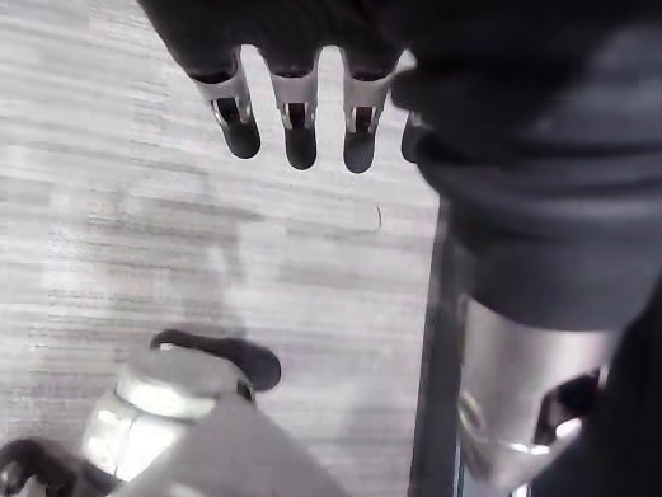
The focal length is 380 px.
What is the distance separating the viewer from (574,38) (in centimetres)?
4.9

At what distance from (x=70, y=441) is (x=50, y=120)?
1.431 ft

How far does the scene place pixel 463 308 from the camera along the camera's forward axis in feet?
0.290

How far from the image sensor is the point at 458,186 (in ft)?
0.233

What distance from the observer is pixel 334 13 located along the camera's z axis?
74mm

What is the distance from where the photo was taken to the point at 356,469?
604 mm

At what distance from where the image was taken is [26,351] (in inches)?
20.65

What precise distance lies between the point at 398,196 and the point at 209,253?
1.058ft

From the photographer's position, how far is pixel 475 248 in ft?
0.252

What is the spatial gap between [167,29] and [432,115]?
0.207 ft

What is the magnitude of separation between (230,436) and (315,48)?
24.5 centimetres

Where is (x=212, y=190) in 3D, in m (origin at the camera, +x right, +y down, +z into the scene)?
(-0.176, -0.088, 0.586)

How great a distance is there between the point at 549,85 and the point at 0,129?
68.0cm

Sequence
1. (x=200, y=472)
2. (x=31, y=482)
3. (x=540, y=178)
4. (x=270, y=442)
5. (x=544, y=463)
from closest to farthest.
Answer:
(x=540, y=178) < (x=544, y=463) < (x=200, y=472) < (x=270, y=442) < (x=31, y=482)

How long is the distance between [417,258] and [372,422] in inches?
10.97

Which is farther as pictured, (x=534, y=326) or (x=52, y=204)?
(x=52, y=204)

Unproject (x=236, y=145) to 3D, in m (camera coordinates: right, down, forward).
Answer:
(-0.041, -0.045, 0.171)

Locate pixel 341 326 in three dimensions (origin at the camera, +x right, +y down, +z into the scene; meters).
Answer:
(0.018, 0.124, 0.616)

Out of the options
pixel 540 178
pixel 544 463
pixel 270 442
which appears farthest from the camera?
pixel 270 442

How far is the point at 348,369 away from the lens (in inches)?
24.16

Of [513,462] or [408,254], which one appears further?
[408,254]

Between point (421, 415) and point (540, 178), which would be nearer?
point (540, 178)

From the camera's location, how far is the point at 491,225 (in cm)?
7.1
